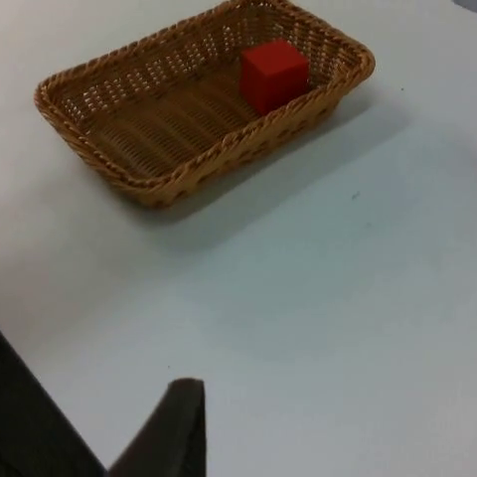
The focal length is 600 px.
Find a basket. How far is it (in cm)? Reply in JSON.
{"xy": [155, 114], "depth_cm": 62.3}
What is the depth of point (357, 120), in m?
0.63
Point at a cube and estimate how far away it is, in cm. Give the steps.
Position in the image: (274, 70)
Endpoints: (241, 89), (304, 57)
Size in the image = sqrt((304 - 241)^2 + (89 - 57)^2) = 71 px
True size ≈ 7.2 cm
Distance from the camera = focal length * true size / size in the image = 600 * 7.2 / 71 = 60.8 cm
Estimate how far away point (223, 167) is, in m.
0.56
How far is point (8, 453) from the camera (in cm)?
125.2
